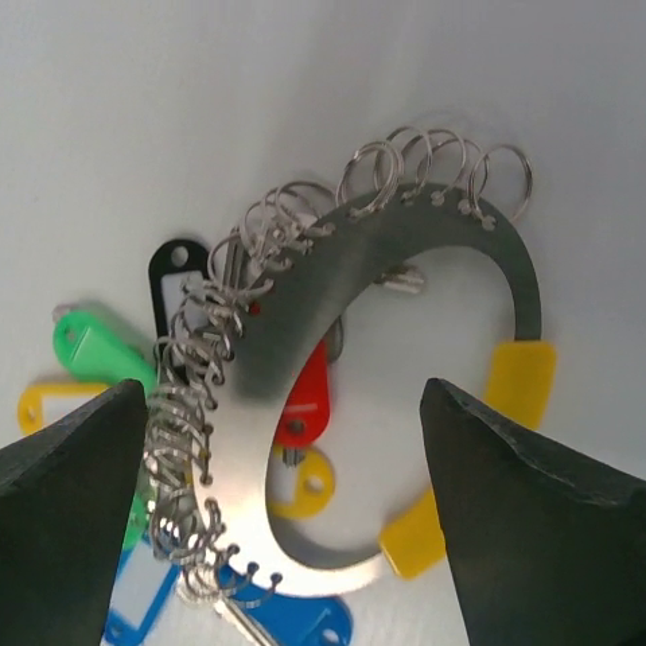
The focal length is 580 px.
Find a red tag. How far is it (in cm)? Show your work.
Position in the image: (306, 416)
Endpoints: (294, 447), (326, 358)
Apparent size = √((326 - 294)² + (447 - 358)²) = 95 px
True size ≈ 2.9 cm
Distance from the camera = focal length × true size / apparent size = 580 × 2.9 / 95 = 17.7 cm
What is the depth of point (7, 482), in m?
0.081
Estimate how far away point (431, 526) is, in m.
0.173
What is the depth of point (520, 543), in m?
0.087
